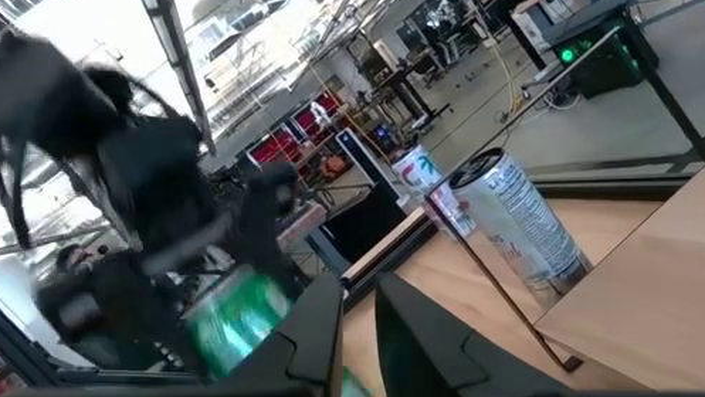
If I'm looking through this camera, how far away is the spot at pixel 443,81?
Somewhere near 461.6 centimetres.

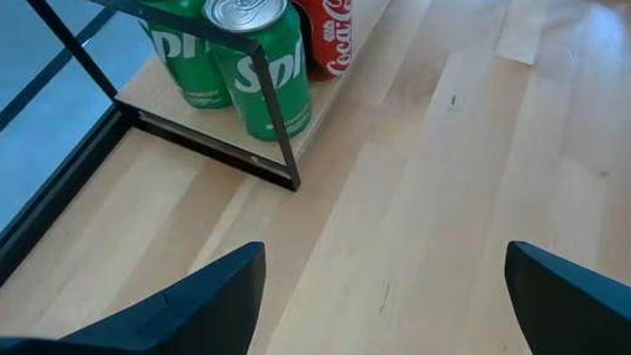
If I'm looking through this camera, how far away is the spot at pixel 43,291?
Somewhere near 36.2 centimetres.

